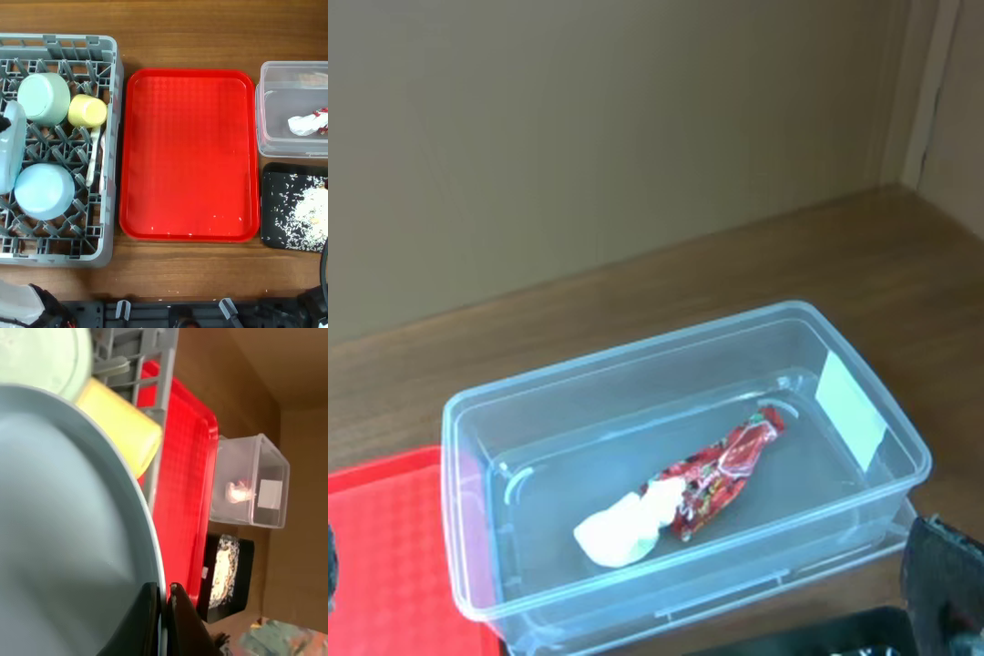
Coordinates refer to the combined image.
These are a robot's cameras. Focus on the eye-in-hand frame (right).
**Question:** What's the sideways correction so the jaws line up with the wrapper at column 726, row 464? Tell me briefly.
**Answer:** Approximately 3.4 inches right.

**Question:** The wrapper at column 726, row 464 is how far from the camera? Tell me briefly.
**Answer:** Estimated at 19.1 inches.

